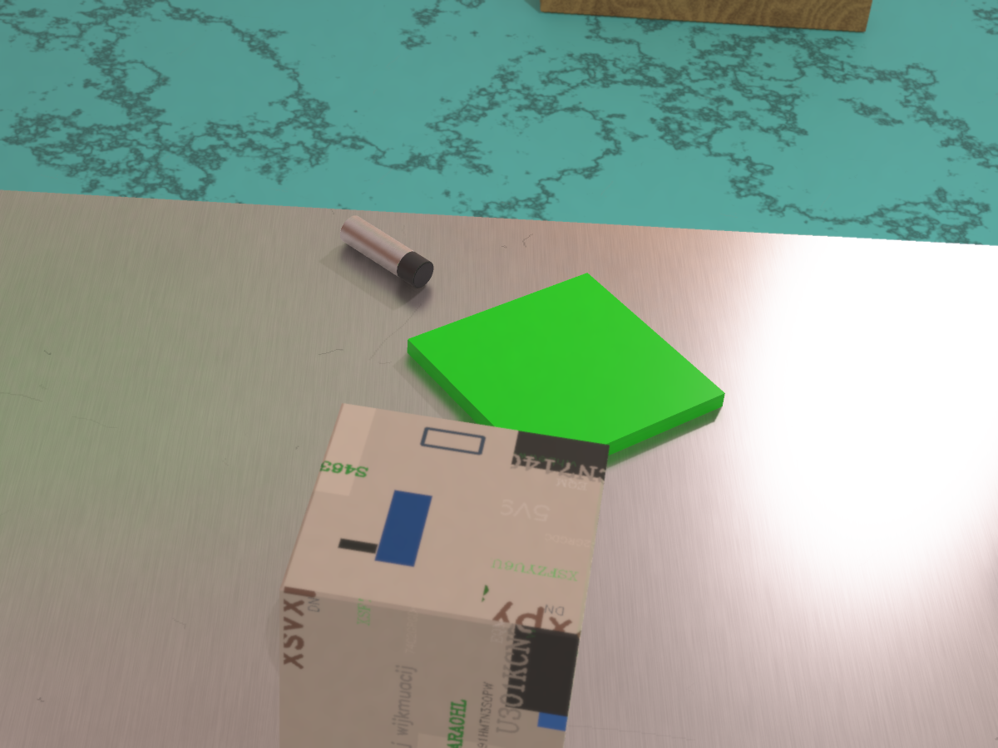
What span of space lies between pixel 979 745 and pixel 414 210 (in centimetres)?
139.0

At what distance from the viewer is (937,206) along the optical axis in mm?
2098

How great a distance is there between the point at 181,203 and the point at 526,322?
7.53 inches

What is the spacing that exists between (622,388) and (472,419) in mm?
68

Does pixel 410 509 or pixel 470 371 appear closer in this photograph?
pixel 410 509

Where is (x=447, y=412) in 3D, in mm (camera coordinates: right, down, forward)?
(-22, 17, 810)

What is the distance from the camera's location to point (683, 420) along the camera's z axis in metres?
0.815

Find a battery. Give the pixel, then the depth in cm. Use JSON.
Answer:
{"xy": [387, 251], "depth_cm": 87.6}

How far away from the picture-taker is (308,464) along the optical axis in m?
0.778

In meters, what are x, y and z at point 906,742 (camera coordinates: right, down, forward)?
(0.151, 0.137, 0.687)

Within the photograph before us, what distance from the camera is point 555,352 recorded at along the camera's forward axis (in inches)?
32.86

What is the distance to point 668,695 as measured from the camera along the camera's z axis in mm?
696

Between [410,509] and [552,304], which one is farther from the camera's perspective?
[552,304]

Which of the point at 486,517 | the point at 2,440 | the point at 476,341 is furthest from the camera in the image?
the point at 476,341

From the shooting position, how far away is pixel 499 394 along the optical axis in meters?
0.810

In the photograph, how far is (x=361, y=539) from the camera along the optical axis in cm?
45.4

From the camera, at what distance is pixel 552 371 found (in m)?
0.824

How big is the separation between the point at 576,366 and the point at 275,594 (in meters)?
0.185
